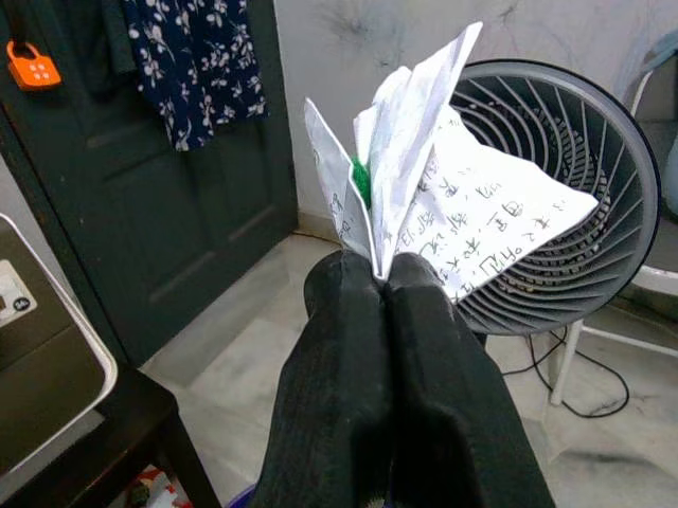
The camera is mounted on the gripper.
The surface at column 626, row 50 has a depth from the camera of 89.0 centimeters.
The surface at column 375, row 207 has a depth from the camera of 10.1 centimeters.
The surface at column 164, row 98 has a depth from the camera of 85.7 centimeters.
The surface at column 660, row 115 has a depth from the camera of 85.6 centimeters.
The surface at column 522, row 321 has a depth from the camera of 40.0 centimeters.
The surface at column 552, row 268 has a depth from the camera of 37.5 centimeters.
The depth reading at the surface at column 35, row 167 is 78.8 centimeters.
